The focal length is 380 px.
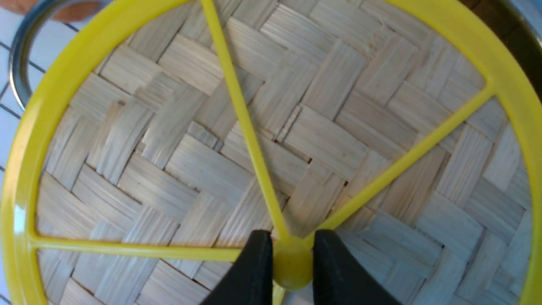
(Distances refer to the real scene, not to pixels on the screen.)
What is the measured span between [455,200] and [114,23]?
14.8 centimetres

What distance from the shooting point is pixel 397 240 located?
0.144 metres

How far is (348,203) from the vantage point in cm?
14.3

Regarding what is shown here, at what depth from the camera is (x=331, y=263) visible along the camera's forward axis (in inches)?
3.67

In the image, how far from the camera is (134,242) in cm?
14.8

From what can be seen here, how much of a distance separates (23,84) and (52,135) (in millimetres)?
87

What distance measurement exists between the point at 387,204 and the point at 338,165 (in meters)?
0.023

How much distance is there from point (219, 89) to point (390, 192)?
0.251ft

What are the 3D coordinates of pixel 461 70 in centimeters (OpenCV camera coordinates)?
(7.2, -3.5, 15.2)

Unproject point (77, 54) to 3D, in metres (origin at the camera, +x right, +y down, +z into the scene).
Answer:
(-0.078, -0.041, 0.150)

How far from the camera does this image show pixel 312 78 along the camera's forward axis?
149 mm

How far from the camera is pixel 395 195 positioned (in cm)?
14.5

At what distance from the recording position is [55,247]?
150mm

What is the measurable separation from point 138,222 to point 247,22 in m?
0.088

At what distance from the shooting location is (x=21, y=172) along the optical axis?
0.490 feet

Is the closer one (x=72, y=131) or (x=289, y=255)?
(x=289, y=255)

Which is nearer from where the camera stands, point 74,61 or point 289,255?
point 289,255

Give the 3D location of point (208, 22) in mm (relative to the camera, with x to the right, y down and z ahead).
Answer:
(-27, -53, 149)

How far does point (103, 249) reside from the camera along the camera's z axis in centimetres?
14.8

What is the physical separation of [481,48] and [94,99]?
153 millimetres
